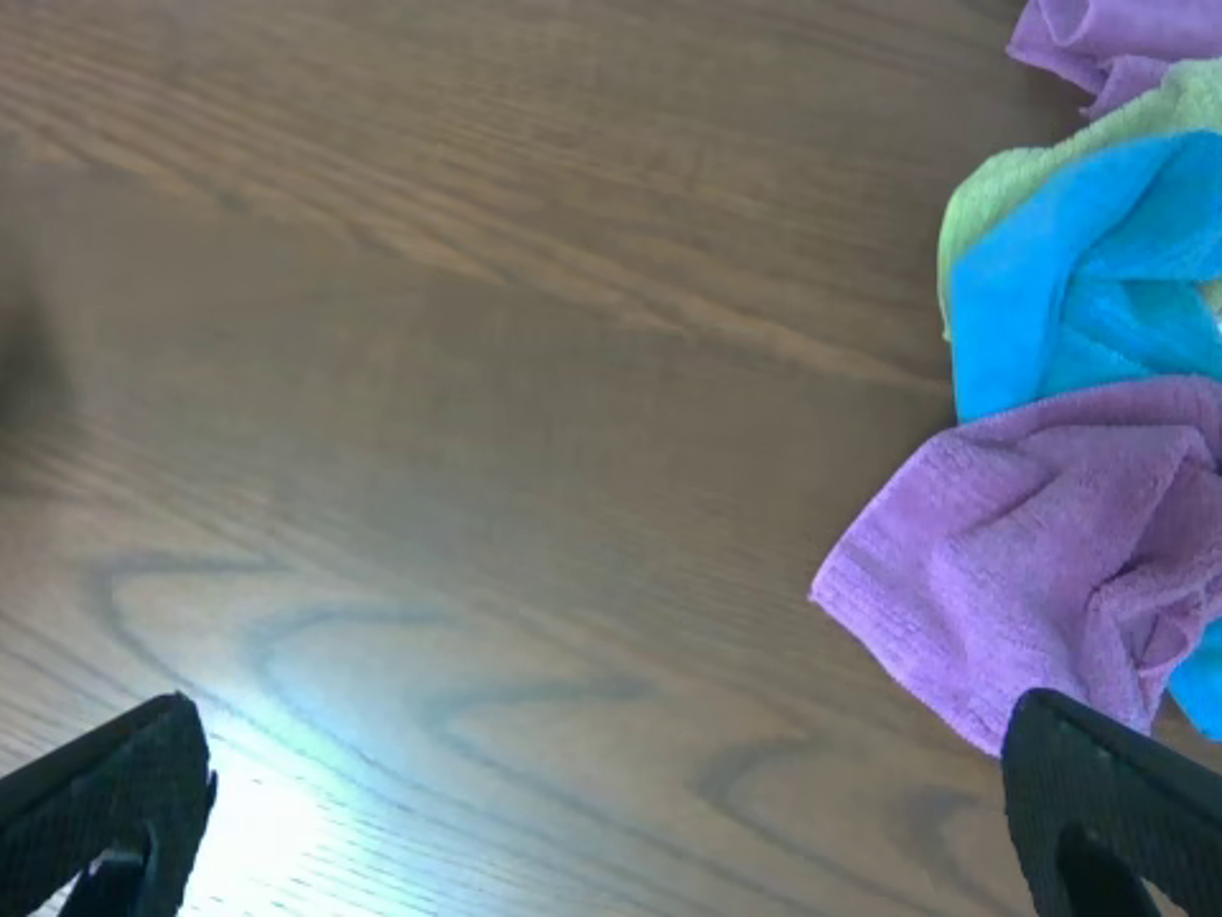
Sharing only one half of the picture, left or right, which half would mostly leave out the blue cloth at (1078, 309)? -> left
Would a small pan to the right move the purple cloth at (1085, 523) closer to the edge of the picture? -> no
If the camera were level and pointing due north, would the blue cloth at (1078, 309) be toward the east or west? -> east
